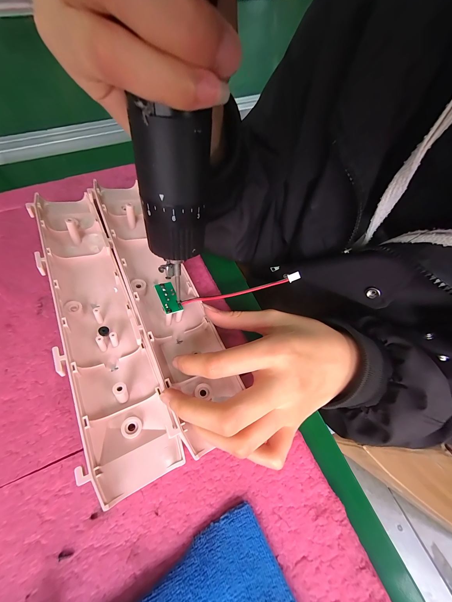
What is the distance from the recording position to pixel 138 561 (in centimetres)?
11.5

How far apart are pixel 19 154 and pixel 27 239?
187mm

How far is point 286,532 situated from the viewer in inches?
4.94

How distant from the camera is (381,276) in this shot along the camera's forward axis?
18.9 cm

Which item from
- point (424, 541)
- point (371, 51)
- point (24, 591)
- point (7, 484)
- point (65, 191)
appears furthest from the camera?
point (424, 541)

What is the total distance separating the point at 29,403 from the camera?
153mm

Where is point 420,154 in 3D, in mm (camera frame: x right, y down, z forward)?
(118, -87, 146)

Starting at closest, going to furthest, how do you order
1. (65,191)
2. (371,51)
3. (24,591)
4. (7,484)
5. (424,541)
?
(24,591)
(7,484)
(371,51)
(65,191)
(424,541)

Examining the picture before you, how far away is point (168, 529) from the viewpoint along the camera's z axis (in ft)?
0.40

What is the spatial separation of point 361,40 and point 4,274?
33.1 centimetres

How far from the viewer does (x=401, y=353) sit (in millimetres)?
173

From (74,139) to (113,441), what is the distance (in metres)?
0.41

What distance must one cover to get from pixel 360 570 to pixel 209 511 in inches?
3.64

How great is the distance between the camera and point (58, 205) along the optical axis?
0.24 metres

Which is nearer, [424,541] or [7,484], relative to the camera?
[7,484]

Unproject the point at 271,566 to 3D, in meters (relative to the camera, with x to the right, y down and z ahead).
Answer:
(0.025, 0.149, 0.113)

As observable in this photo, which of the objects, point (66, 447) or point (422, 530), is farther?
point (422, 530)

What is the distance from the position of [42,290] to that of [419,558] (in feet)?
4.26

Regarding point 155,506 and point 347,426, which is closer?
point 155,506

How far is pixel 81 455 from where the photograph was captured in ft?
0.45

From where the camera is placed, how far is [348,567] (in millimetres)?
120

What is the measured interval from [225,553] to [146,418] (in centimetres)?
8.8

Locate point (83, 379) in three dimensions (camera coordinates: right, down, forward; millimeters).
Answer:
(-103, 58, 155)
